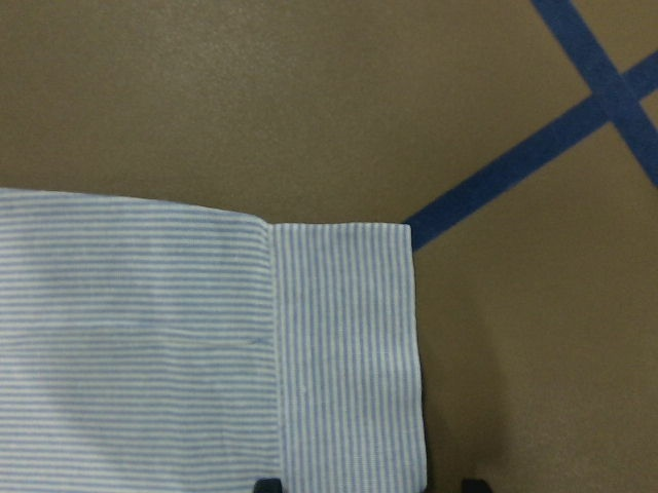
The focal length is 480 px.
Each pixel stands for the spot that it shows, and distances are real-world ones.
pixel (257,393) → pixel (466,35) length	130 millimeters
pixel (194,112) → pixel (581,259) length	131 millimeters
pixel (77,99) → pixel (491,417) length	168 millimeters
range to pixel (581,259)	149 millimeters
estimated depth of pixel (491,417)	150 millimeters
